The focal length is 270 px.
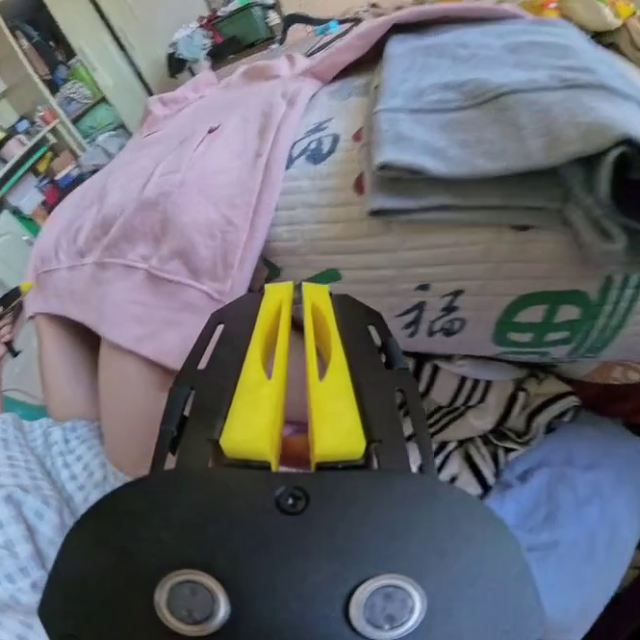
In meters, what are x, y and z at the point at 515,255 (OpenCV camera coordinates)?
(0.143, -0.042, 0.167)

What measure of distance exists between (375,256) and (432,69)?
0.200m

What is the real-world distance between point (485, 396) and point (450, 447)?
92 mm

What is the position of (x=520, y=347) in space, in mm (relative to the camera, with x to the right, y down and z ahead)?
(183, 29, 215)

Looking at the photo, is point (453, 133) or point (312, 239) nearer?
point (453, 133)

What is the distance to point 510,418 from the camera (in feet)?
0.981

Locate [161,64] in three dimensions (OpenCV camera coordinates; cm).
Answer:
(-149.4, -245.9, 159.5)

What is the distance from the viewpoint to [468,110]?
0.144 meters

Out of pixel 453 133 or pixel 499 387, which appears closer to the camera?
pixel 453 133

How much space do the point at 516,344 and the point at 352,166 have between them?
0.696ft

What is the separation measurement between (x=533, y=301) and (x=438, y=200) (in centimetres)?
11.1

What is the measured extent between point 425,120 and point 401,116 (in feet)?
0.063

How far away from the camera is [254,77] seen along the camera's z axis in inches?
17.32

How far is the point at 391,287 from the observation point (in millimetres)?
217

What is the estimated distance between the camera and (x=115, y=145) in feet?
3.747

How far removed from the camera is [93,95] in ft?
4.082

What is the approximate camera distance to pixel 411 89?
6.89 inches

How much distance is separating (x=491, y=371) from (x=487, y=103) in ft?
0.910

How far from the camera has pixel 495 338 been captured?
21.6 cm

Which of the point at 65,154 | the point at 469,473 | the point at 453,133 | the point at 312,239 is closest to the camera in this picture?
the point at 453,133

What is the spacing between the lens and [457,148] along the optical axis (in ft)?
0.484

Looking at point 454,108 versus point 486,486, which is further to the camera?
point 486,486

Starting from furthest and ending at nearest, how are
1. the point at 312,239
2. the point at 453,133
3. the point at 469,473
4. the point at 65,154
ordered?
1. the point at 65,154
2. the point at 469,473
3. the point at 312,239
4. the point at 453,133
